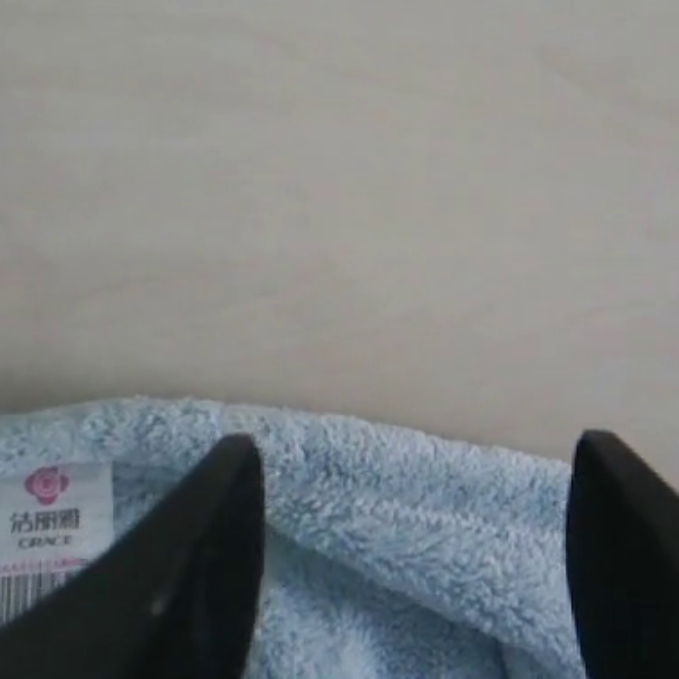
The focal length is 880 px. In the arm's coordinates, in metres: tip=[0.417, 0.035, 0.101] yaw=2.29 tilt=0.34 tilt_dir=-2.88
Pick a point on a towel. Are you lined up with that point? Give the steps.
Towel: at (415, 600)
Going straight down, the gripper lands at: (348, 362)
Error right in the picture ≈ 0.017 m
Error up in the picture ≈ -0.057 m
Picture right, in the arm's axes = (cos(yaw), sin(yaw)) = (cos(2.29), sin(2.29)) = (-0.659, 0.752)
Picture up, in the arm's axes = (-sin(yaw), cos(yaw)) = (-0.752, -0.659)
Move = error right * picture right + error up * picture up = 0.017 * (-0.659, 0.752) + (-0.057) * (-0.752, -0.659) = (0.032, 0.050) m
Goal = tip + move = (0.417, 0.035) + (0.032, 0.050) = (0.449, 0.085) m
Distance to move = sqrt(0.032^2 + 0.050^2) = 0.059 m
Lined up (within 0.02 m)? 0.059 >= 0.02, so no
